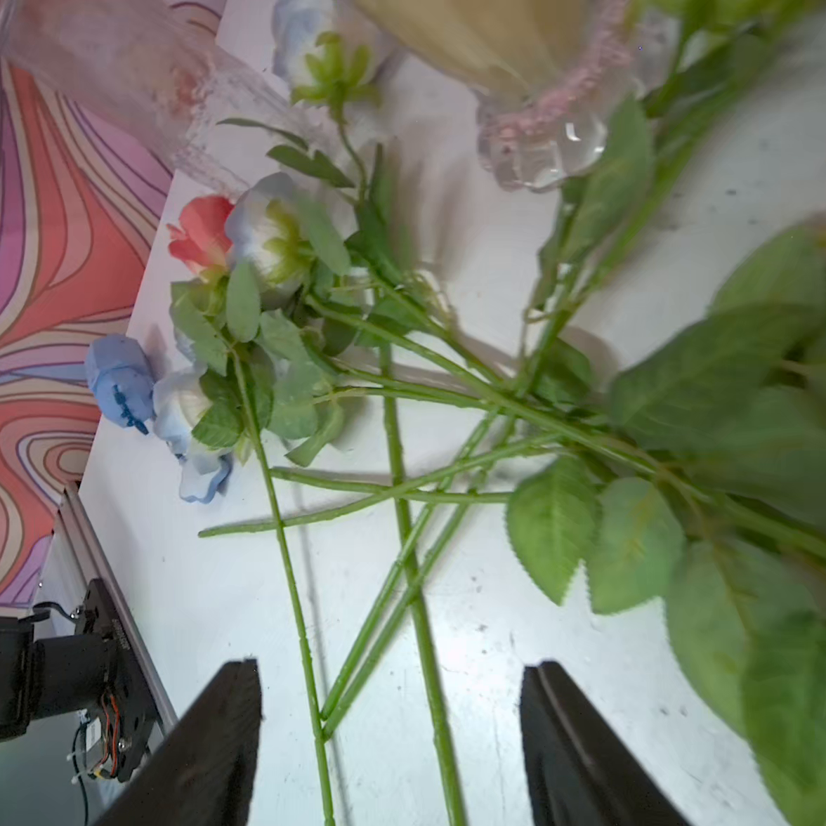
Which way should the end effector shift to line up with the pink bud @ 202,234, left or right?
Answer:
Left
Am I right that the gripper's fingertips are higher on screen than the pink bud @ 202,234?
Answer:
No
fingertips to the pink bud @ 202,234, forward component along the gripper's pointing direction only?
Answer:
0.297 meters
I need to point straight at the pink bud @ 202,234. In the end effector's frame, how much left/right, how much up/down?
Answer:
Left 0.145 meters, then up 0.048 meters
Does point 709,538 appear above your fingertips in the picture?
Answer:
Yes
